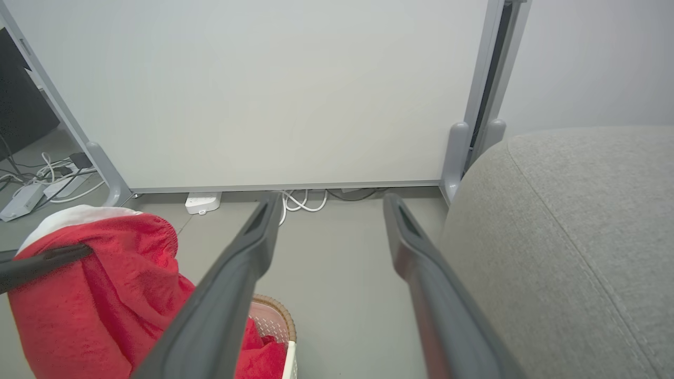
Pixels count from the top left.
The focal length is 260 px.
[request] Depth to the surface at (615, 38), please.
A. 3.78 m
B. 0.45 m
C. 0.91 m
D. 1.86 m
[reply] B.
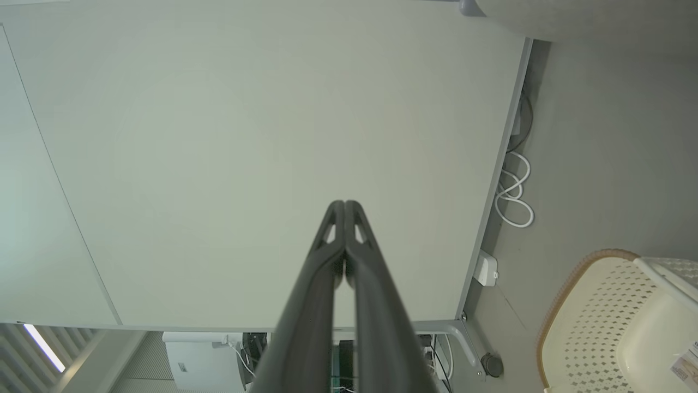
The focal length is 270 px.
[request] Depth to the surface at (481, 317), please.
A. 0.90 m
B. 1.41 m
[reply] A.
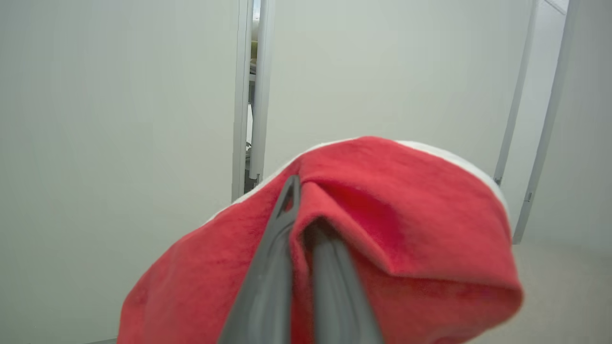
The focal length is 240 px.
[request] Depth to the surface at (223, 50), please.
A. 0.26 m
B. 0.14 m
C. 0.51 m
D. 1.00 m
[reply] C.
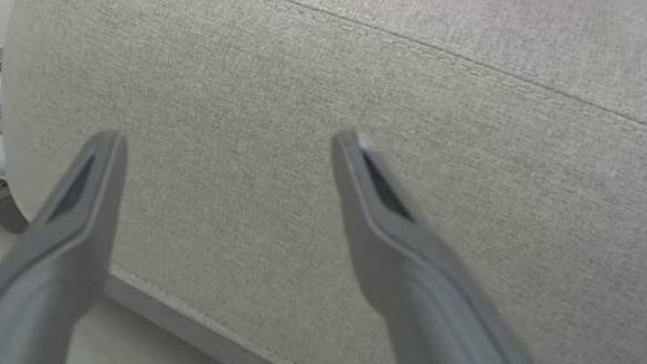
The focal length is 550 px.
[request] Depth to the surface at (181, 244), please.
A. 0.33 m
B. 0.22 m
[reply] A.
